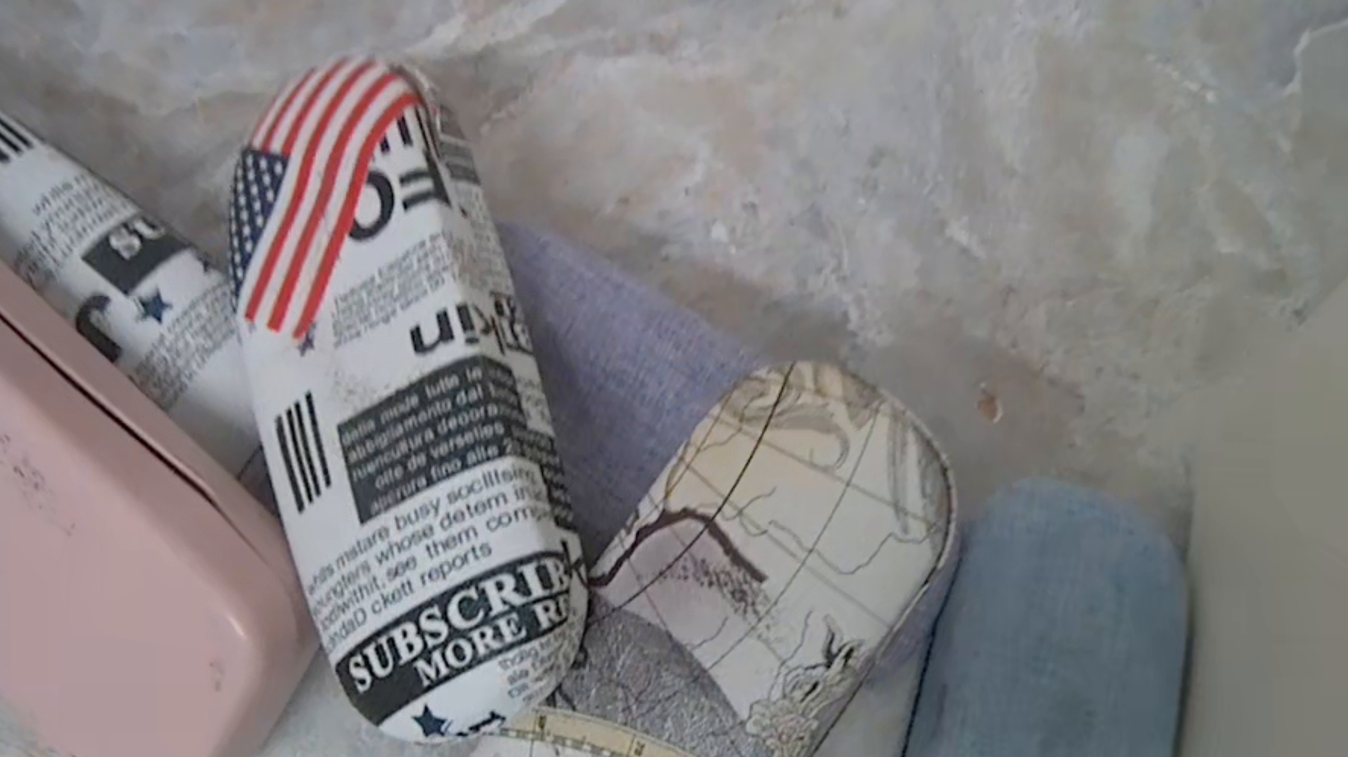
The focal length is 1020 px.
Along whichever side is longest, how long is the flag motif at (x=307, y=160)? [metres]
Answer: 0.065m
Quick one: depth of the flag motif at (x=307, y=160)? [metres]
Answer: 0.249m
